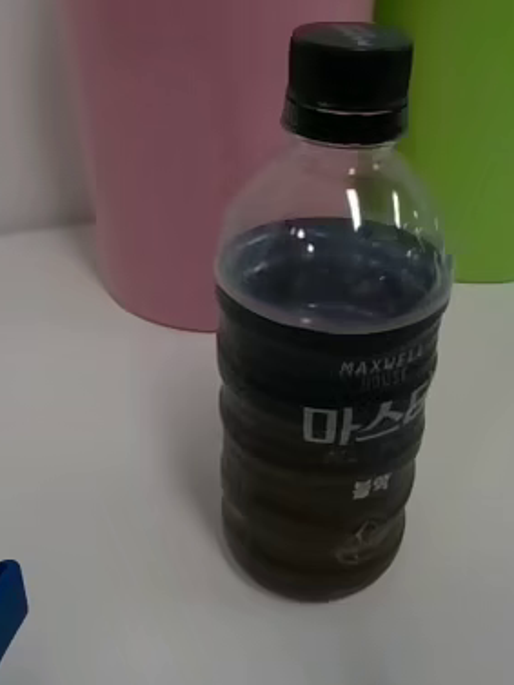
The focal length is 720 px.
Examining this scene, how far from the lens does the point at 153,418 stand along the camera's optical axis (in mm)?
336

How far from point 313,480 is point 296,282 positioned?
64 mm

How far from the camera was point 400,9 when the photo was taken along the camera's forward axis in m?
0.376

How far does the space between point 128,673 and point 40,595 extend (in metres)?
0.047

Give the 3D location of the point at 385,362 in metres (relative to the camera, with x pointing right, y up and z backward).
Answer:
(0.035, -0.005, -0.190)

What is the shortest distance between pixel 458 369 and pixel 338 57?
0.235m

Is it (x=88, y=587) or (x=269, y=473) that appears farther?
(x=88, y=587)

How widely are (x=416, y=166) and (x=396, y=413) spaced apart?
24.7 centimetres

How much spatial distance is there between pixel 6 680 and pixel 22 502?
3.19 inches

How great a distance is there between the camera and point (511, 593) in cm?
24.7

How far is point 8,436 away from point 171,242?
123 mm

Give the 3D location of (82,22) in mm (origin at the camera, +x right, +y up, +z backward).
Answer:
(-77, 142, -328)

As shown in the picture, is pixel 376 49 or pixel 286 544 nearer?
pixel 376 49

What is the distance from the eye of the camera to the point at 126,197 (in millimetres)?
368

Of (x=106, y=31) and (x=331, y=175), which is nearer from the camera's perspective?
(x=331, y=175)

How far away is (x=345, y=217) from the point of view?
0.181 m

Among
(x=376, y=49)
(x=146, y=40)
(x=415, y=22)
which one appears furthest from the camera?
(x=415, y=22)

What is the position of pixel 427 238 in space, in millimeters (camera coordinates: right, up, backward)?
(46, 27, -189)

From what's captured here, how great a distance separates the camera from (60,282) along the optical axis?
441 millimetres

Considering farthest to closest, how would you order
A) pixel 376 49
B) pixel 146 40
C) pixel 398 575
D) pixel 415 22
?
pixel 415 22 > pixel 146 40 > pixel 398 575 > pixel 376 49

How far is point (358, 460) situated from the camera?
208 mm

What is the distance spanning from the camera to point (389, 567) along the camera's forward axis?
257 millimetres

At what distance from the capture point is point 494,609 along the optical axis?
0.242 metres
